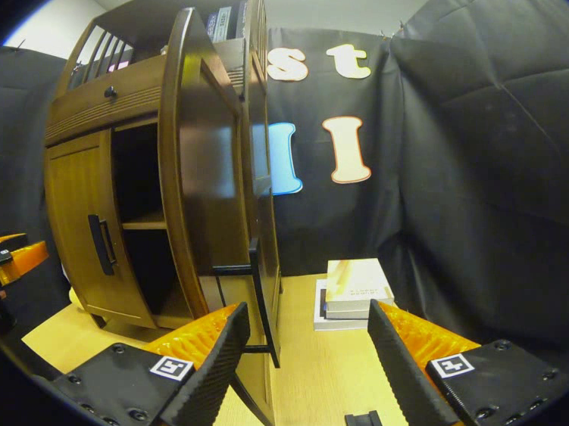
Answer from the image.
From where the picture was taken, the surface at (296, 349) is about 516 millimetres away.
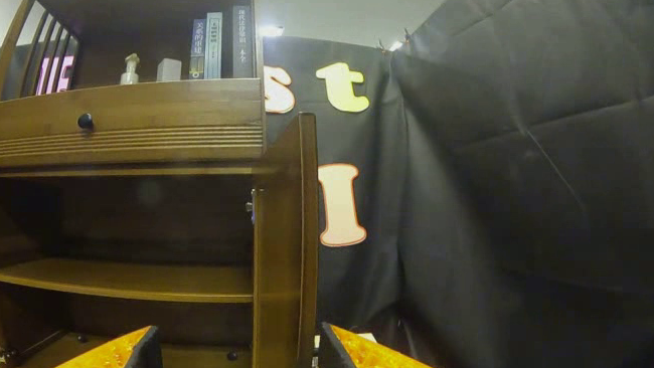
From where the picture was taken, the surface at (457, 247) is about 854 millimetres away.
